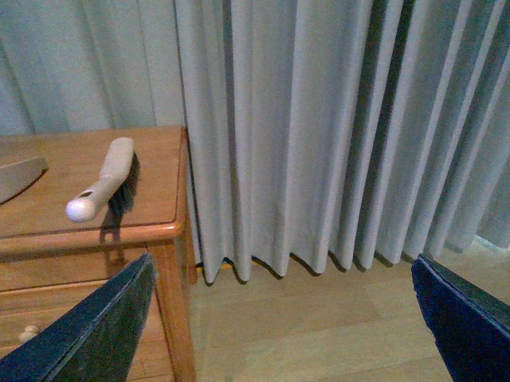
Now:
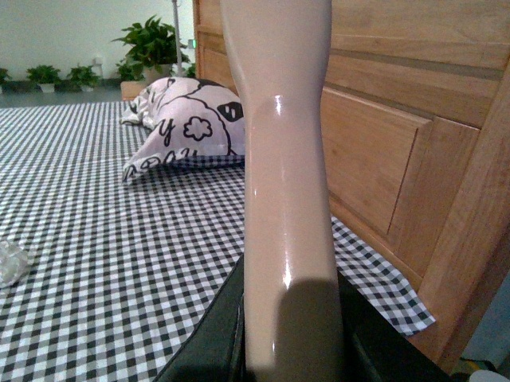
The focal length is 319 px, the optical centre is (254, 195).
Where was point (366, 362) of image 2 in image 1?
on the gripper
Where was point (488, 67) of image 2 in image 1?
out of view
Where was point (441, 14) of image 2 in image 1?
out of view
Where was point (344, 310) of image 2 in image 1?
on the gripper
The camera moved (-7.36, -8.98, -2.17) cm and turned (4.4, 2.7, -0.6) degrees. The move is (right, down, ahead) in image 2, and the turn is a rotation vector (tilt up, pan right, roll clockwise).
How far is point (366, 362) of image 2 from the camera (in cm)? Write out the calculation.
Same point in image 1: it moves with the camera, so can't triangulate
Estimated depth ≈ 6.3 cm
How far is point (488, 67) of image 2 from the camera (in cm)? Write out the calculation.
Same point in image 1: out of view, so can't triangulate
Estimated depth ≈ 36.3 cm
